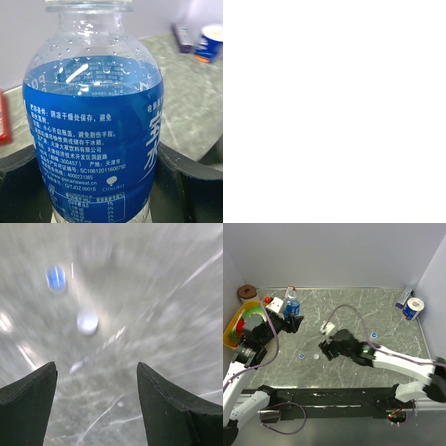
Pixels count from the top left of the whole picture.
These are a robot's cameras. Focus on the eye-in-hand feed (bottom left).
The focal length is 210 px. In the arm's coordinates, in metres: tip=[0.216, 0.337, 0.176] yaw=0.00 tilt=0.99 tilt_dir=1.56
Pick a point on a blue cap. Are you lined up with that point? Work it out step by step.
Blue cap: at (56, 278)
Where the gripper would land, going straight down: (99, 366)
Gap right in the image ~ -0.066 m
Gap up in the image ~ 0.134 m
Image right, in the arm's axes = (cos(yaw), sin(yaw)) = (cos(0.00), sin(0.00)) = (1.000, 0.000)
Image up, in the arm's axes = (-sin(yaw), cos(yaw)) = (0.000, 1.000)
Move = gap right * image right + gap up * image up = -0.066 * (1.000, 0.000) + 0.134 * (0.000, 1.000) = (-0.066, 0.134) m
Goal = tip + move = (0.216, 0.337) + (-0.066, 0.134) = (0.150, 0.471) m
Length of the move = sqrt((-0.066)**2 + 0.134**2) = 0.149 m
Lined up (within 0.02 m)? 0.149 >= 0.02, so no
